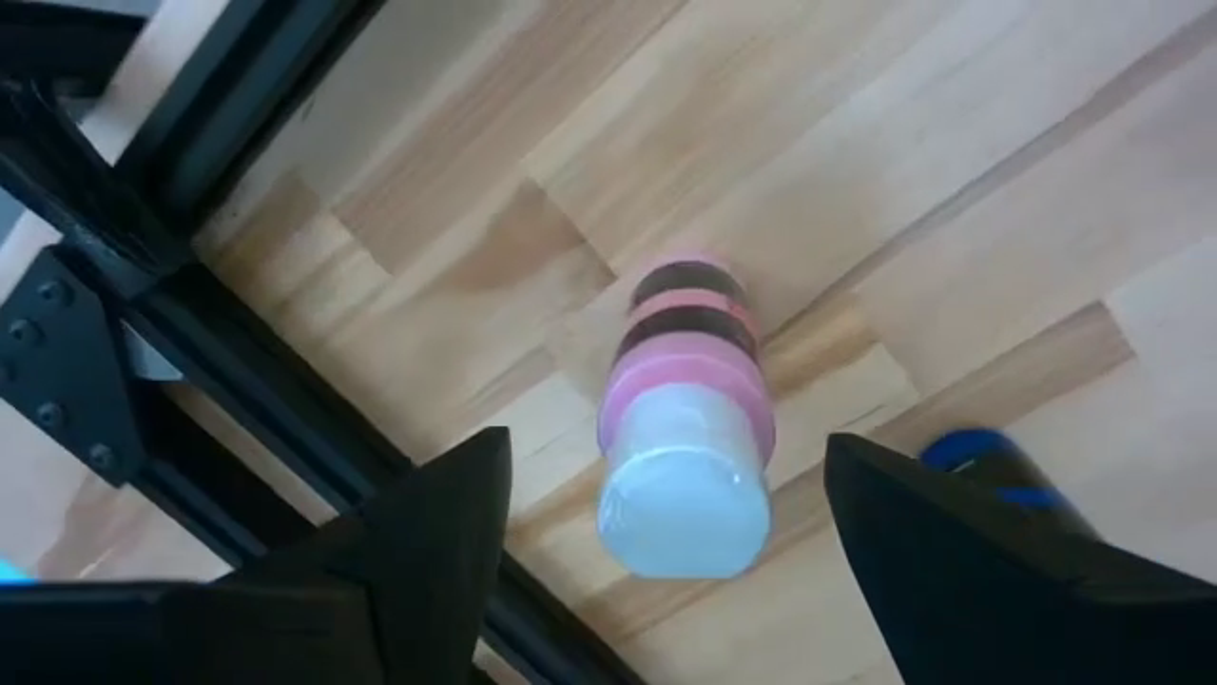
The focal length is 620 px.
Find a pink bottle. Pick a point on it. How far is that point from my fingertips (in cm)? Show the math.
Where the fingertips would meet: at (671, 456), depth ~ 11.0 cm
Pink bottle: at (687, 442), depth ~ 8.9 cm
Forward = object depth - fingertip depth = 8.9 - 11.0 = -2.1 cm
Right of the fingertips ~ 0.0 cm
Down from the fingertips ~ -0.6 cm
Straight-line distance = sqrt(forward**2 + right**2 + down**2) = sqrt((-2.1)**2 + 0.0**2 + (-0.6)**2) = 2.2 cm
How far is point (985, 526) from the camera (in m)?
0.07
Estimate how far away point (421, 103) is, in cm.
16.9
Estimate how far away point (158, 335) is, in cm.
18.5
